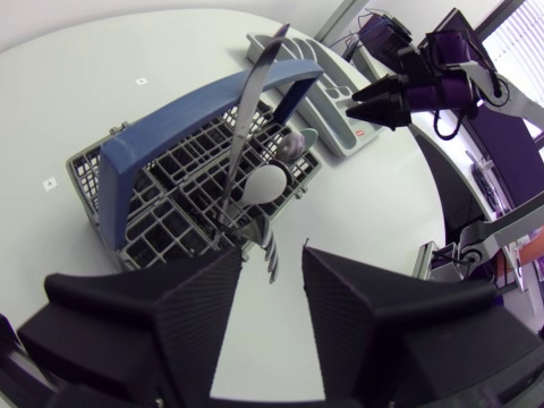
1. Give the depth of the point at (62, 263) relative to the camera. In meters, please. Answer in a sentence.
The point at (62, 263) has a depth from the camera of 0.208 meters.
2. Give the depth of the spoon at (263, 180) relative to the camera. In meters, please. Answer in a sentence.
The spoon at (263, 180) has a depth from the camera of 0.196 meters.
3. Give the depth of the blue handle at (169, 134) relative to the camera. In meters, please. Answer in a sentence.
The blue handle at (169, 134) has a depth from the camera of 0.100 meters.
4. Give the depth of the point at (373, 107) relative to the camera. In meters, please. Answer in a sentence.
The point at (373, 107) has a depth from the camera of 0.326 meters.
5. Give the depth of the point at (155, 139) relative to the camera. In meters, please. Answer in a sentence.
The point at (155, 139) has a depth from the camera of 0.097 meters.
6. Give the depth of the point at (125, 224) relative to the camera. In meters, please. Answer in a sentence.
The point at (125, 224) has a depth from the camera of 0.129 meters.
